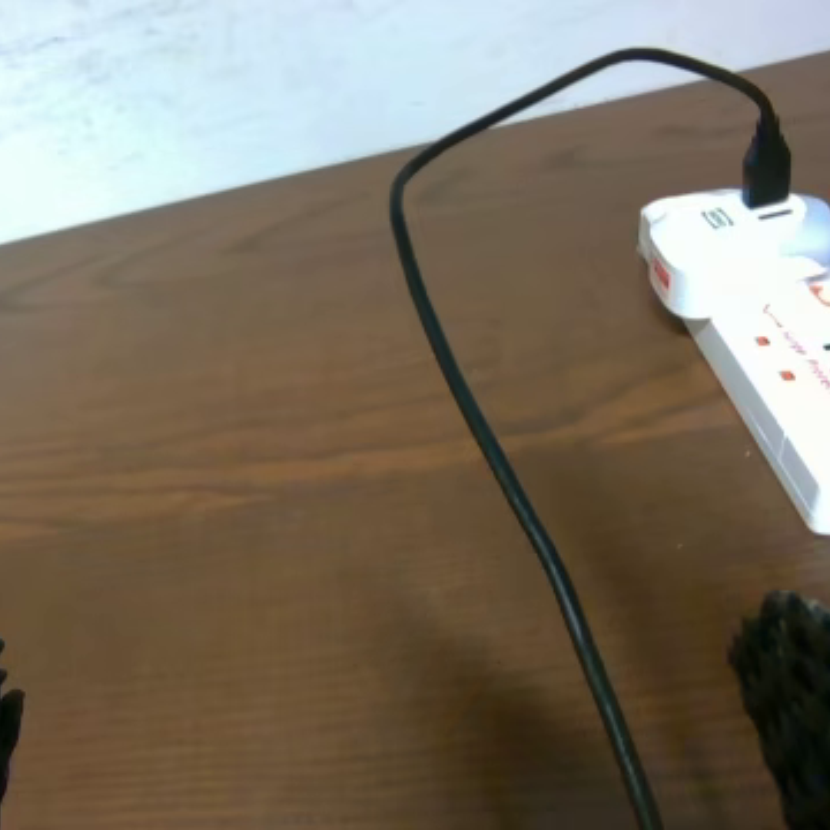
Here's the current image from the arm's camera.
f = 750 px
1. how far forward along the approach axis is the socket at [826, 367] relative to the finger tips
190mm
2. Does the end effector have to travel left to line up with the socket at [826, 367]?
no
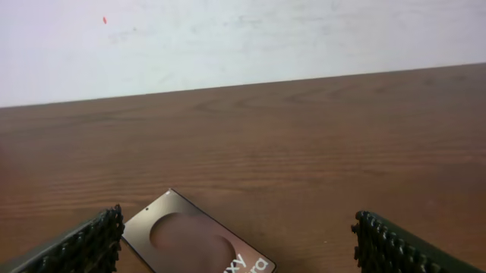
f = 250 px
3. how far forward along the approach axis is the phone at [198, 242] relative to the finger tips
108mm
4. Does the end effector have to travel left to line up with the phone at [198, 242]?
yes
